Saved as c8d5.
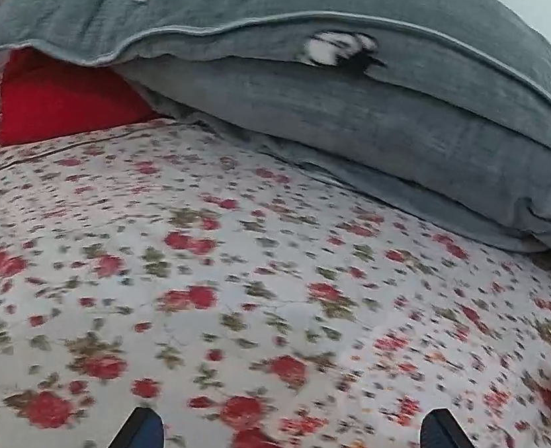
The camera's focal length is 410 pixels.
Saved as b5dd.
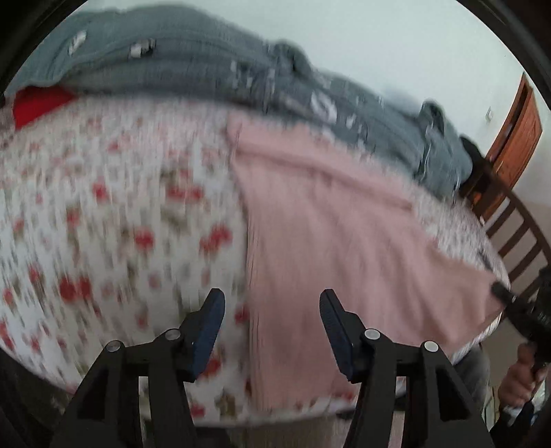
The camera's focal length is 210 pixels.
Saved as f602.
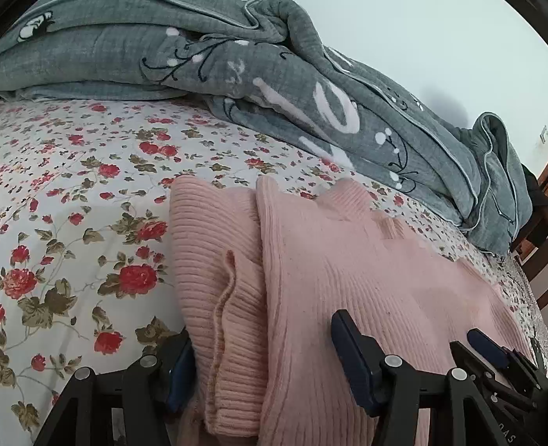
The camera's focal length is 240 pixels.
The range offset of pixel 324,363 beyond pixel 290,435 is 3 cm.
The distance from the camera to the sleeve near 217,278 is 9 cm.
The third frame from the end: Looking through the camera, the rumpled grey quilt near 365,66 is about 35 cm away.
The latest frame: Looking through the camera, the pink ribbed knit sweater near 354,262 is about 16 cm away.
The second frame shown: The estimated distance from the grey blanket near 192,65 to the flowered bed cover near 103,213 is 44 cm.
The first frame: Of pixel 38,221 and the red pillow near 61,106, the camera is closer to pixel 38,221.
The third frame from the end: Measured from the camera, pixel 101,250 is 27 cm away.
